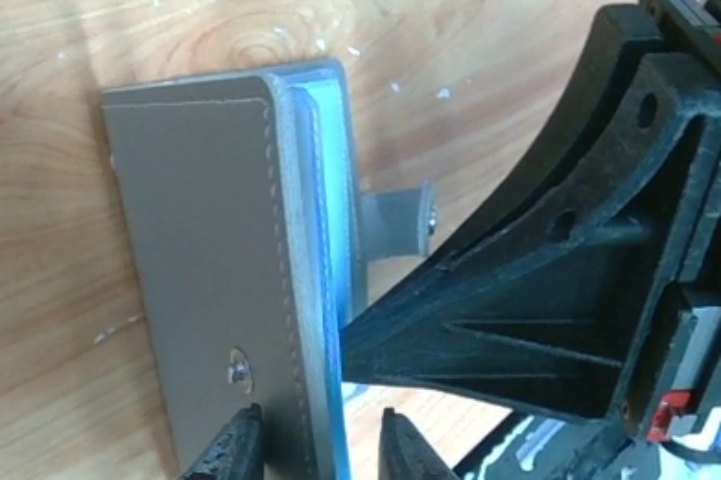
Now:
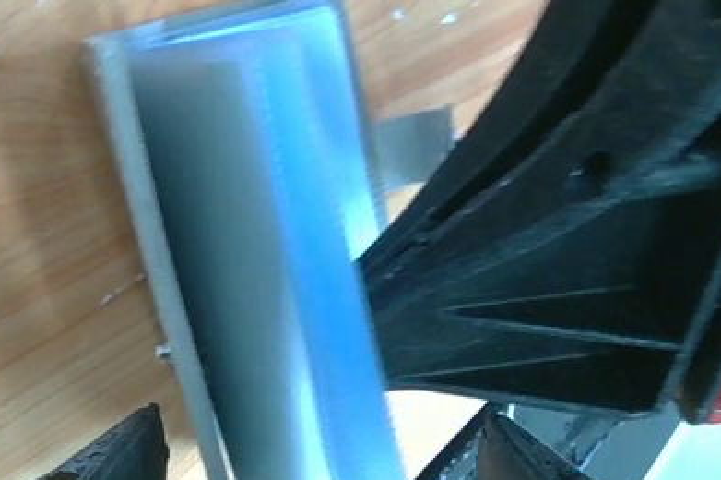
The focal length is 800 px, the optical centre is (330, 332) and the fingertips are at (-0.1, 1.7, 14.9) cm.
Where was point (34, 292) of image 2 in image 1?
[34, 326]
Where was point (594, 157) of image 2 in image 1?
[565, 214]
